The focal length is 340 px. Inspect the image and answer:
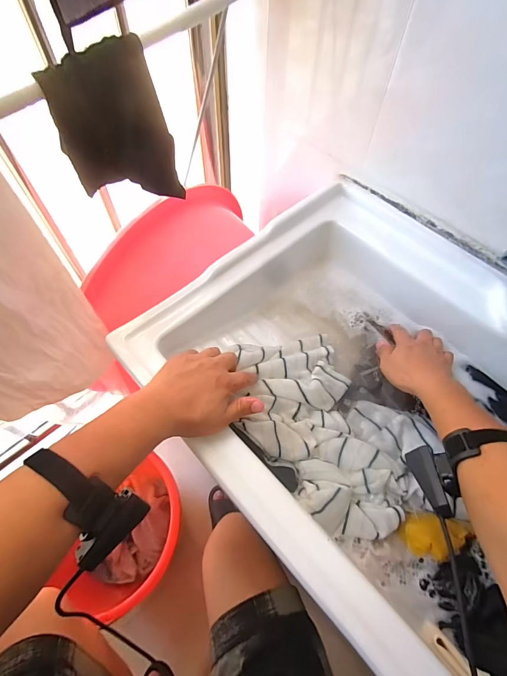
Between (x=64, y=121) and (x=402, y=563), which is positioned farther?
(x=402, y=563)

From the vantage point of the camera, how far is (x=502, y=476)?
0.301m

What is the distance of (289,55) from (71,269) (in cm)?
63.3

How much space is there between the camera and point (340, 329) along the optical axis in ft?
1.974

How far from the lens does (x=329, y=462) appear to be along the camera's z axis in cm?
46.2

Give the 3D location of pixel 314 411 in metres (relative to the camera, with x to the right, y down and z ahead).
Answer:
(0.090, 0.108, 0.503)

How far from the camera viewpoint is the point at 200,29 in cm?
56.0

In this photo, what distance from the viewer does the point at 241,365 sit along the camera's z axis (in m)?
0.503

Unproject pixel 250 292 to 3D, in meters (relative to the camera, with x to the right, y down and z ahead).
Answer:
(-0.006, -0.078, 0.592)

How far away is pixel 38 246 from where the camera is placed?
43.8 cm

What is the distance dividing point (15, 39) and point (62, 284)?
316 millimetres

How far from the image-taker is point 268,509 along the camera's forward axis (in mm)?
373

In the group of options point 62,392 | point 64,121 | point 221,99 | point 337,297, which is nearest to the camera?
point 64,121

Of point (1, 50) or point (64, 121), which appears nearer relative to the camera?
point (64, 121)

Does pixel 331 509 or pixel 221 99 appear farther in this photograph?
pixel 221 99

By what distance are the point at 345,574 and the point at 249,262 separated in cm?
44.2

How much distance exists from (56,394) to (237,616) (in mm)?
420

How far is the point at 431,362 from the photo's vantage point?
469 millimetres

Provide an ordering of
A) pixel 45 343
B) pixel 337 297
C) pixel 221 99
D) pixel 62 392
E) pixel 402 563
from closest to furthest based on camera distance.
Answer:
pixel 402 563
pixel 45 343
pixel 62 392
pixel 337 297
pixel 221 99

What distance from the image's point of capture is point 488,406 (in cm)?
51.6

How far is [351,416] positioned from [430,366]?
0.432 feet

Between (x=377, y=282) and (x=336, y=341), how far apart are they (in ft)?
0.453

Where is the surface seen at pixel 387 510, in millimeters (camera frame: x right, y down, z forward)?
(170, 219, 434)
